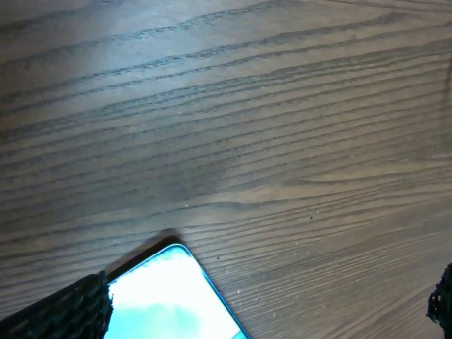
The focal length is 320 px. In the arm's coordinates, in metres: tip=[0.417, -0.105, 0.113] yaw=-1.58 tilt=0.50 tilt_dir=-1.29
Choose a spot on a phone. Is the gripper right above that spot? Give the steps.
Phone: at (174, 319)
Where the gripper would land: (172, 179)
Gap right in the image ~ -0.008 m
Gap up in the image ~ -0.098 m
Image right, in the arm's axes = (cos(yaw), sin(yaw)) = (cos(-1.58), sin(-1.58)) = (-0.009, -1.000)
Image up, in the arm's axes = (-sin(yaw), cos(yaw)) = (1.000, -0.009)
Move = gap right * image right + gap up * image up = -0.008 * (-0.009, -1.000) + (-0.098) * (1.000, -0.009) = (-0.098, 0.009) m
New position = tip + move = (0.417, -0.105) + (-0.098, 0.009) = (0.319, -0.096) m
Distance to move = sqrt((-0.098)**2 + 0.009**2) = 0.098 m
Lined up (within 0.02 m)? 0.098 >= 0.02, so no
